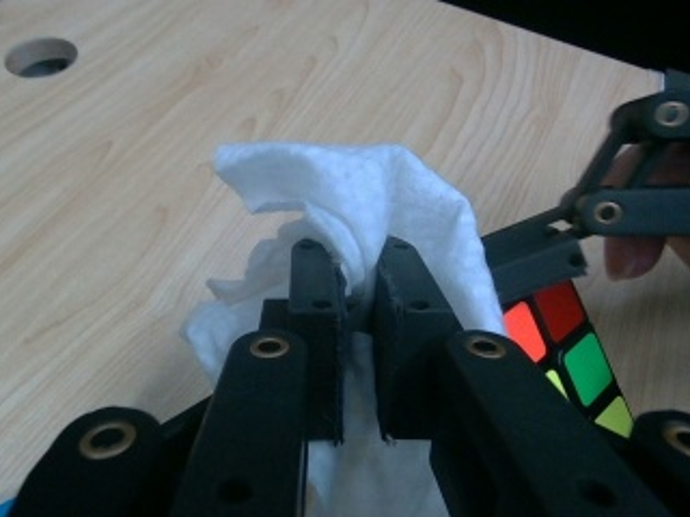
Depth of the point at (475, 365) from the viewer (cm)? Round it. Number only.
7
What's the distance to the point at (453, 39) from the camera position (cm)? Round it. Number only.
38
Of the two, the point at (402, 315) and the point at (154, 119), which is closest to the camera?
point at (402, 315)
distance from camera to the point at (419, 436) (cm)? Round it. Number only.
8
At what distance from the camera does the point at (369, 231) appear (cm)? Round it. Number only.
10
Tell me if the point at (415, 382) is beyond 6 centimetres from the camera. Return a boolean.
true
How long would a straight line from the point at (154, 119) to the point at (402, 315) be (cm)? Round it. Number only.
27
